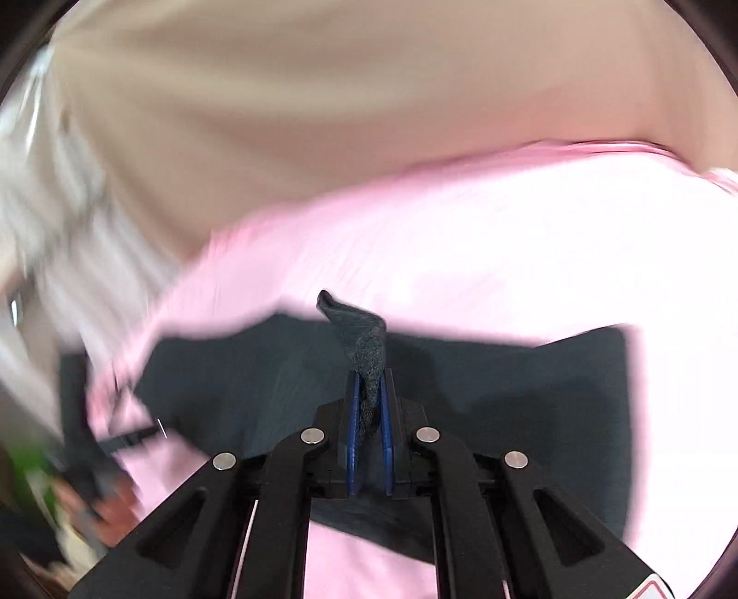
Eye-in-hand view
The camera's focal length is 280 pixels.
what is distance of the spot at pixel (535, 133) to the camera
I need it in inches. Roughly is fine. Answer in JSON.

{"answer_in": 11}

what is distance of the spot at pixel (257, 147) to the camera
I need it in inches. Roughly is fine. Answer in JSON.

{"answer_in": 16}

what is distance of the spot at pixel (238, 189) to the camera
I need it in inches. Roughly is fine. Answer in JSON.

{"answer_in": 21}

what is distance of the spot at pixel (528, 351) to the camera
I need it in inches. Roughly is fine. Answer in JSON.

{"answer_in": 6}

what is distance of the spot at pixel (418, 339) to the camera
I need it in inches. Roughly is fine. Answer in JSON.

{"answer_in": 8}

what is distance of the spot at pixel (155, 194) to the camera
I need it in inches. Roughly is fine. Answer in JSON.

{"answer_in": 23}

